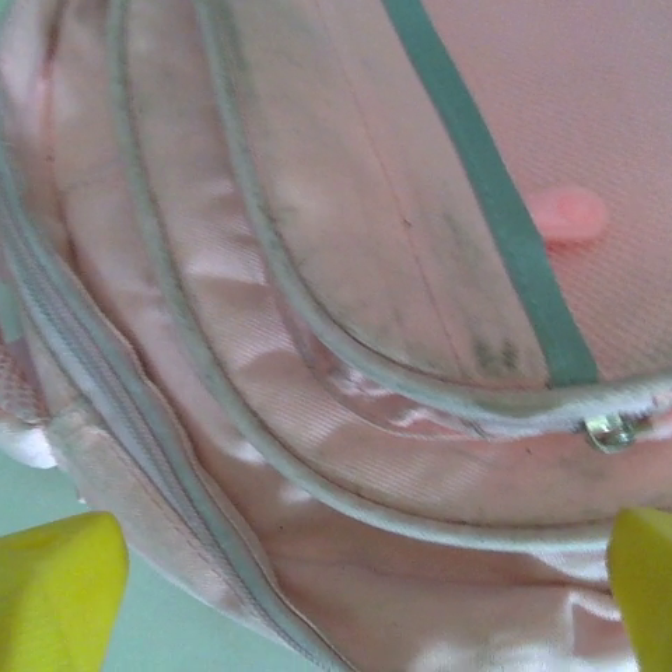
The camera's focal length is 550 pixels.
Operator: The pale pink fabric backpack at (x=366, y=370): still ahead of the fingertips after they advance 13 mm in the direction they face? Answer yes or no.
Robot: Yes
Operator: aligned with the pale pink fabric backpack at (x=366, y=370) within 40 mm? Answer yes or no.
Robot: Yes
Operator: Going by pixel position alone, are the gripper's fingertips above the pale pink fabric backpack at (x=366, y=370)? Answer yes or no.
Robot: No
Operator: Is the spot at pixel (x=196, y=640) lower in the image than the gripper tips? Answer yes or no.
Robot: Yes
